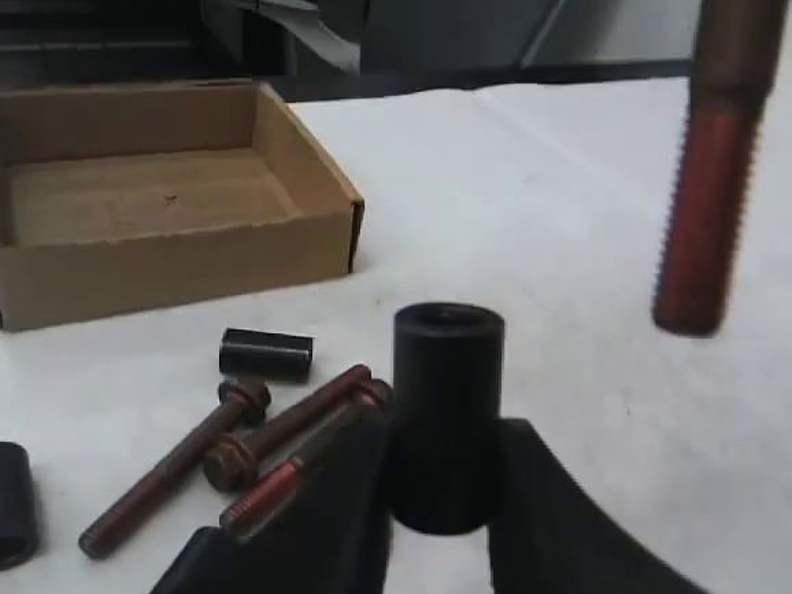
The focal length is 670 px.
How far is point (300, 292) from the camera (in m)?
0.317
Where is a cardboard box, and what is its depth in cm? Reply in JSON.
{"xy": [167, 269], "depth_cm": 28.2}
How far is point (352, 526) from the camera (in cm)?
8.5
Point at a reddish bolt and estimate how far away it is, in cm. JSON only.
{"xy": [715, 166], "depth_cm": 8.7}
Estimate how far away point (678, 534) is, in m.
0.235
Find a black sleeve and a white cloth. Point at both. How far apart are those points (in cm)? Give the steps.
Black sleeve: pixel (447, 398), depth ≈ 10.2 cm
White cloth: pixel (565, 195), depth ≈ 44.5 cm
Offset across the image ≈ 11.6 cm
Depth offset = 44.5 − 10.2 = 34.3 cm
Distance = √(offset across the image² + depth offset²) = √(11.6² + 34.3²) = 36.2 cm
